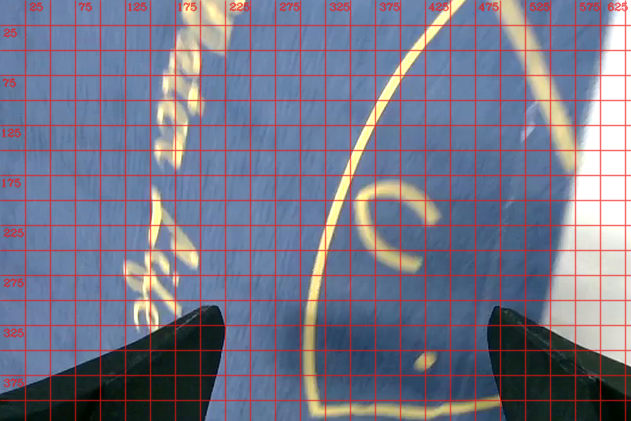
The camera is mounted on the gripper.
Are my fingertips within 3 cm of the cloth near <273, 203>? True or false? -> False
